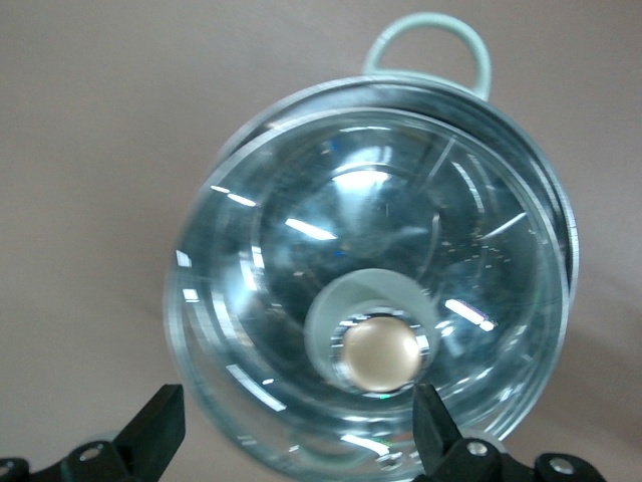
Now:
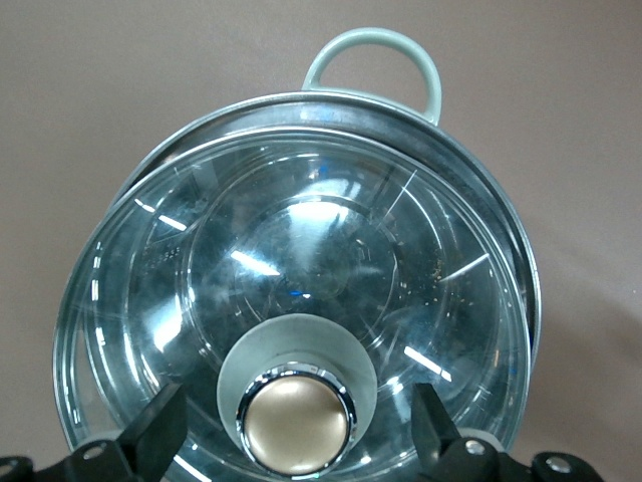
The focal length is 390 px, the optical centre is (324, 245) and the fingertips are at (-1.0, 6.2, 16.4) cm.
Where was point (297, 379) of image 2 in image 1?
[379, 319]
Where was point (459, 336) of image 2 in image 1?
[499, 288]
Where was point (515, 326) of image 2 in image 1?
[552, 279]
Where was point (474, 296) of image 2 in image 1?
[513, 252]
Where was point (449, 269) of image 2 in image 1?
[489, 228]
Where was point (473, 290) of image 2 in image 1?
[512, 247]
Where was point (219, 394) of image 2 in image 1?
[313, 336]
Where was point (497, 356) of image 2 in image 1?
[534, 306]
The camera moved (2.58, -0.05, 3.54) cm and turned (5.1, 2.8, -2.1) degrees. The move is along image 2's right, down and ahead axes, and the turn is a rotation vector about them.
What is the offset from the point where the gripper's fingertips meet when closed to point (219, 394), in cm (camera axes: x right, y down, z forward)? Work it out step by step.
In image 1: (313, 336)
Lens distortion: small
Without the rotation = (313, 336) rotated by (-5.1, -2.8, 2.1) degrees = (289, 373)
Parallax in x = 289 - 219 = 70 px
Pixels from centre = 289 - 324 = -35 px
Depth = (focal length · move right - pixels from centre · move ahead) / parallax = (390 · 2.58 - (-35) · 3.54) / 70 = (1006.2 - (-123.9)) / 70 = 1130.1 / 70 = 16.1 cm
Right of the camera = (x - centre x) · depth / focal length = (219 - 324) · 16.1 / 390 = -4.3 cm
Down from the camera = (y - centre y) · depth / focal length = (394 - 245) · 16.1 / 390 = 6.2 cm
From the fingertips = (right, down, depth) - fingertips = (-4.3, 6.2, 16.1) - (-1.0, 6.2, 16.4) = (-3.3, 0.0, -0.3) cm
If I closed now, would that point be between the fingertips? maybe
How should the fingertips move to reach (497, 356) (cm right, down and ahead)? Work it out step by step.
In image 1: (534, 306)
Lens distortion: too large to triangulate
Depth ≈ 16.8 cm
Right of the camera = (x - centre x) · depth / focal length = (497 - 324) · 16.8 / 390 = 7.5 cm
Down from the camera = (y - centre y) · depth / focal length = (356 - 245) · 16.8 / 390 = 4.8 cm
From the fingertips = (right, down, depth) - fingertips = (7.5, 4.8, 16.8) - (-1.0, 6.2, 16.4) = (8.5, -1.4, 0.4) cm
If I closed now, would that point be between the fingertips? no
